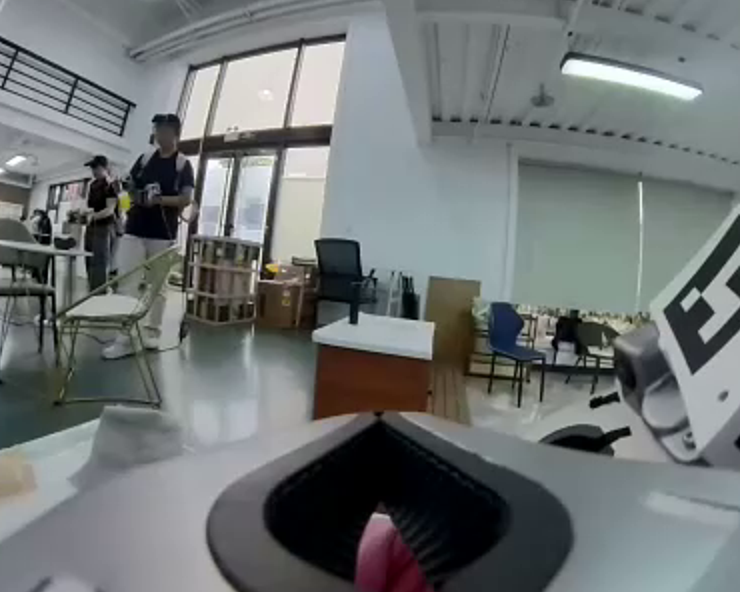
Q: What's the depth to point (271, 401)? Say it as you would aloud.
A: one hundred fifty-one centimetres
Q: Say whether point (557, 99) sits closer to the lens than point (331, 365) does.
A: no
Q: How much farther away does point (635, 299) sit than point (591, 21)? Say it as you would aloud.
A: one hundred ninety centimetres
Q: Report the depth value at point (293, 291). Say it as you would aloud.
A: three hundred seventeen centimetres
